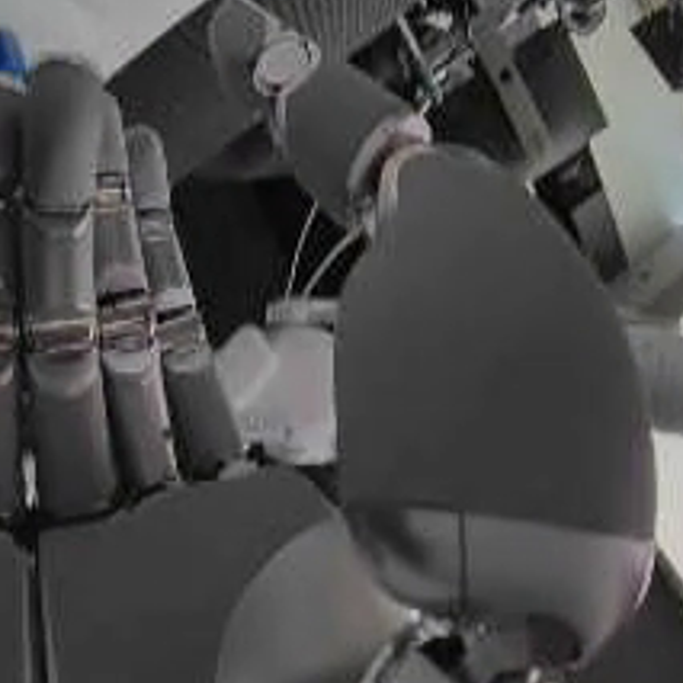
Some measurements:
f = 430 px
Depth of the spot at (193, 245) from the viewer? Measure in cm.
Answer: 165.9 centimetres.
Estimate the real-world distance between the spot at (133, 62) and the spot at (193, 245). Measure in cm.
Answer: 150.3 centimetres.
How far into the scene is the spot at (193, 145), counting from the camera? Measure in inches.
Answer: 20.6 inches.
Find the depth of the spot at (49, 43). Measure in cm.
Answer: 14.8 centimetres.
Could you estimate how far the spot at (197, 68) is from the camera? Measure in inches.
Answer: 12.4 inches.
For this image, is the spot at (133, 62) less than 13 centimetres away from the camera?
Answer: No.
